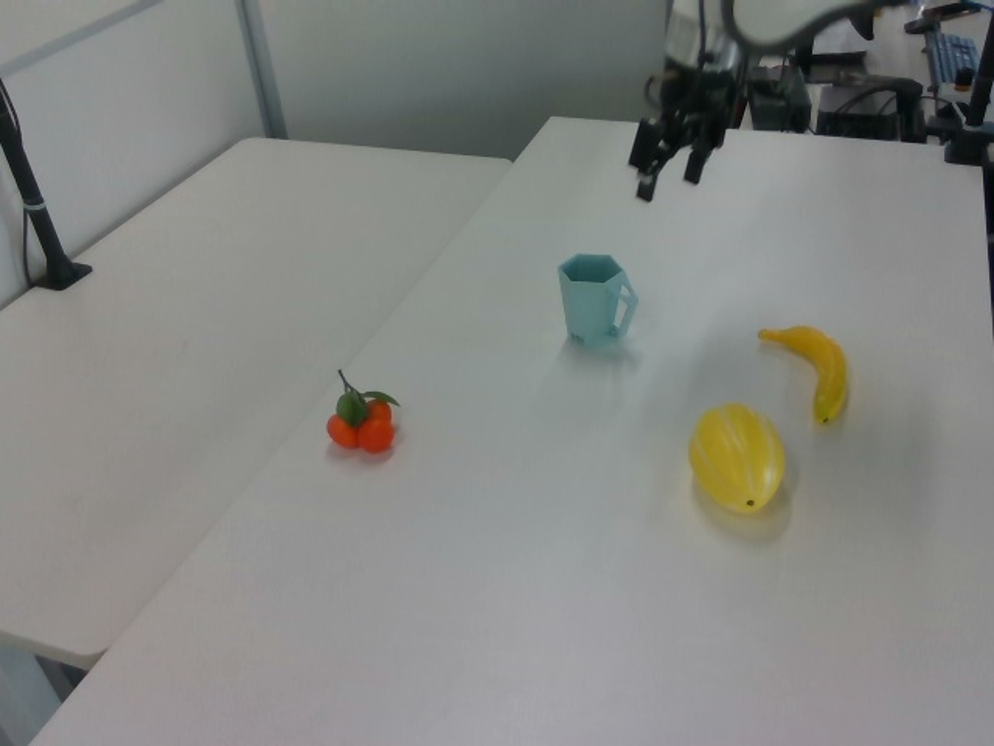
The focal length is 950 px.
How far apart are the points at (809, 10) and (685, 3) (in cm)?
17.6
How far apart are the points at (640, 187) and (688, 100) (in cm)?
11.6
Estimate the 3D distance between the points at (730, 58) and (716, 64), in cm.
1.7
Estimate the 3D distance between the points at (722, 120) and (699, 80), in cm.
11.3
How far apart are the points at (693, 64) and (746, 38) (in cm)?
13.8
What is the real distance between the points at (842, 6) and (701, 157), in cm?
32.3
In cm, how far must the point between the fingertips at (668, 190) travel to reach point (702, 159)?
5.7
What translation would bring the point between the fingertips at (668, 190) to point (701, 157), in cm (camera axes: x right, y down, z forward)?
4.0, -4.0, 0.0
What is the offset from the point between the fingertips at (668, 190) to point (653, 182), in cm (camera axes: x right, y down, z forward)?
-2.8, 0.1, -5.0
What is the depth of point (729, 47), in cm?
102.1
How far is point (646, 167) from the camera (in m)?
1.090
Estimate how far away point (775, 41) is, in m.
0.897
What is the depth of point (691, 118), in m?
1.102
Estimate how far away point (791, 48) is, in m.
0.905
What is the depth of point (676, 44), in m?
1.036
